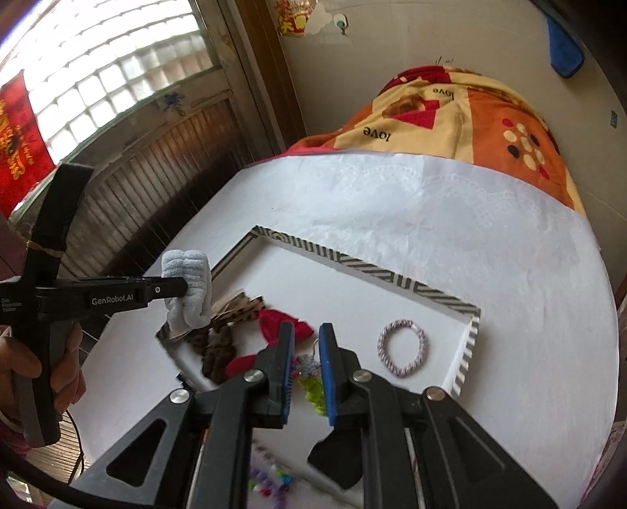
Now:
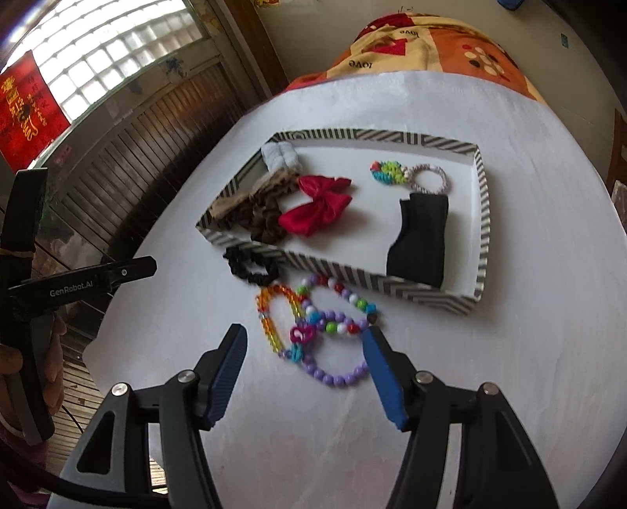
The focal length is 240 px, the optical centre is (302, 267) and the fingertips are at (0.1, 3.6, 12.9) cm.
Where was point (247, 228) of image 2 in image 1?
[201, 356]
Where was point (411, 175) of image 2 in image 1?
[384, 338]
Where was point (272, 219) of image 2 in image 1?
[221, 360]
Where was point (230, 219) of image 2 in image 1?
[186, 340]
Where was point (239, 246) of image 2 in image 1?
[188, 378]
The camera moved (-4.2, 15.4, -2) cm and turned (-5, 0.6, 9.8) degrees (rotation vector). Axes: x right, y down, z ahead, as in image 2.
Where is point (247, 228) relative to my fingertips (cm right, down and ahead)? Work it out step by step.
Same point in image 1: (201, 356)
Lens distortion: too large to triangulate
Depth ≈ 29.5 cm
Right of the camera ≈ -7.0 cm
Down from the camera ≈ -5.0 cm
Offset = (right, down, depth) − fingertips = (-7.0, -5.0, 29.5) − (0.1, 3.6, 12.9) = (-7.1, -8.6, 16.6) cm
If I closed now, would that point be between the fingertips? no
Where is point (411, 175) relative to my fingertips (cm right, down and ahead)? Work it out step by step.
Same point in image 1: (384, 338)
Lens distortion: too large to triangulate
Depth ≈ 25.6 cm
Right of the camera ≈ 13.3 cm
Down from the camera ≈ -11.2 cm
Offset = (right, down, depth) − fingertips = (13.3, -11.2, 25.6) − (0.1, 3.6, 12.9) = (13.2, -14.8, 12.7) cm
If I closed now, would that point be between the fingertips? no
